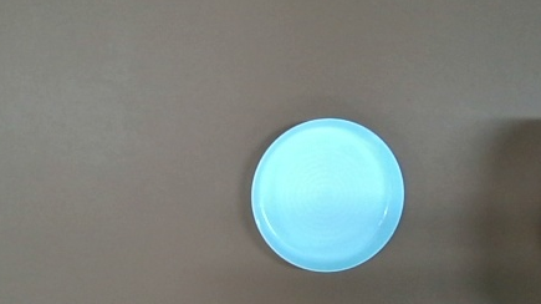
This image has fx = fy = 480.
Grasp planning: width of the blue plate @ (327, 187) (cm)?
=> 18.6 cm
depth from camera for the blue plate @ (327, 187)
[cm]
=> 59.5 cm
